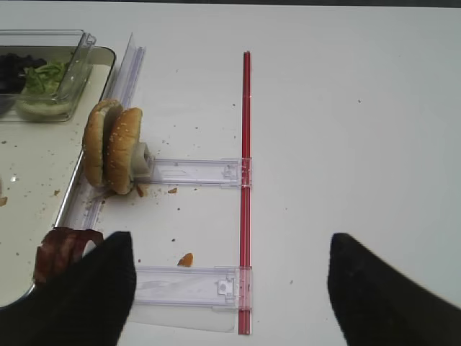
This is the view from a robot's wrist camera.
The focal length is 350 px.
Is the plain sesame bun near (124, 140) positioned on the right of my jaws? True or false?
false
Is the unpatched bun near (104, 113) to the left of the tool center point of the end effector? True or false?
true
